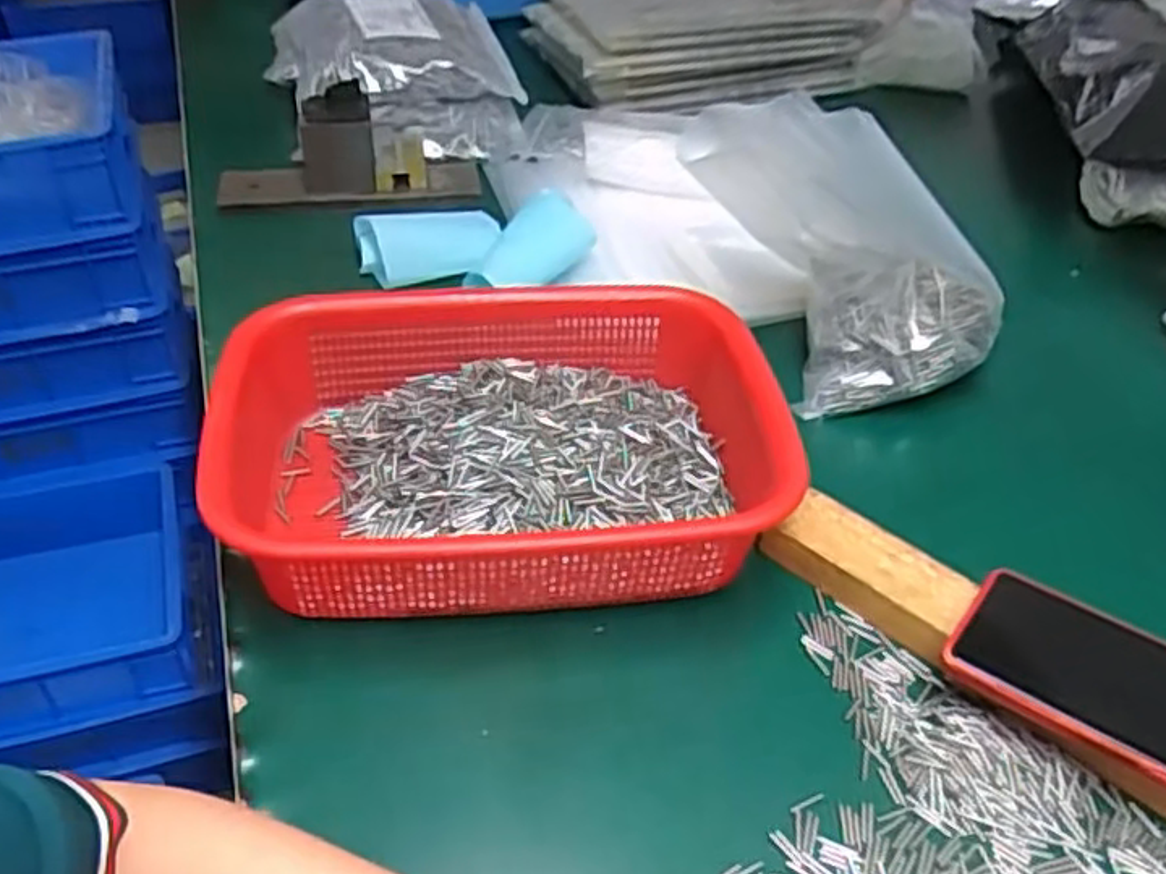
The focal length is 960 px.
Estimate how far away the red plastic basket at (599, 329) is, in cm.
51.7
